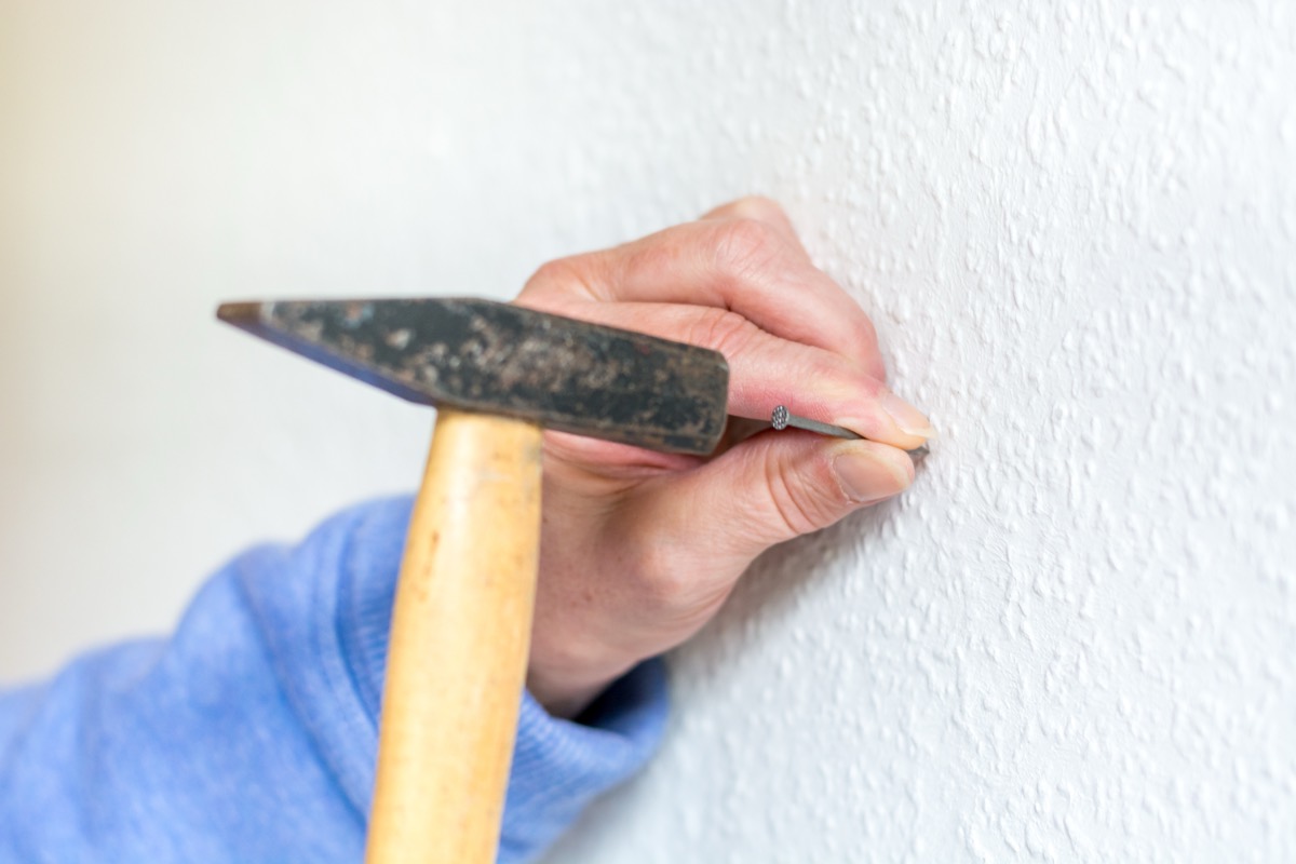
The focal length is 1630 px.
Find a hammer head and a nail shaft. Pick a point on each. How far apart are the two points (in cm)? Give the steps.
Hammer head: at (512, 364), depth ≈ 30.3 cm
Nail shaft: at (825, 429), depth ≈ 34.5 cm
Difference across the image ≈ 6.4 cm
Depth difference = 34.5 - 30.3 = 4.2 cm
Total distance = √(difference across the image² + depth difference²) = √(6.4² + 4.2²) = 7.7 cm
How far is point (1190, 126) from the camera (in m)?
0.31
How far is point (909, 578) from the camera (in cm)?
37.7
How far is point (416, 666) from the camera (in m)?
0.30
